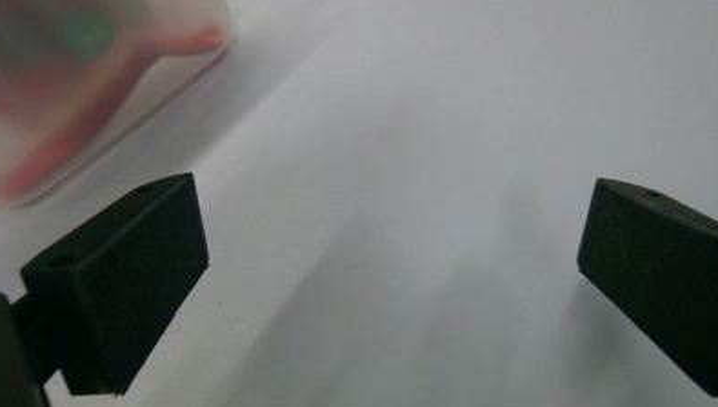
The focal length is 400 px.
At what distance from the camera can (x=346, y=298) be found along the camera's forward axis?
4.95 inches

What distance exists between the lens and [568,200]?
13.0 cm

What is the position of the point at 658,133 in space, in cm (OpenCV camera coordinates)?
(10.6, -2.5, 13.6)

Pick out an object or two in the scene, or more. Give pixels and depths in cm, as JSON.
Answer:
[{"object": "tub", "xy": [91, 100], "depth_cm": 15.2}]

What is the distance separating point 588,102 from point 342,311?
119mm

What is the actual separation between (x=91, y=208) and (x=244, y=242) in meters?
0.07

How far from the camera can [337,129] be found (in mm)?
158

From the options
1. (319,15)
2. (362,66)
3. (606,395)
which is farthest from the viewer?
(319,15)

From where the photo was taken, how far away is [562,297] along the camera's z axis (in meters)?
0.12

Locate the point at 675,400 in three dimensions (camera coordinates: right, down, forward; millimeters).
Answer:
(82, 51, 101)

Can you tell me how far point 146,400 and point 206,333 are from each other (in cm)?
2.5

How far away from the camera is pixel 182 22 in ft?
0.52

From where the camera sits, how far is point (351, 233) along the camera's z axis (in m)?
0.14

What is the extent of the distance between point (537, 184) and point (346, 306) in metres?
0.08

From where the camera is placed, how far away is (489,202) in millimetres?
134

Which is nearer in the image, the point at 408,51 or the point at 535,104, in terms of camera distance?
the point at 535,104

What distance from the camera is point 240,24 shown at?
19.8cm

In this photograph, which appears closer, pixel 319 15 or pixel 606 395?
pixel 606 395
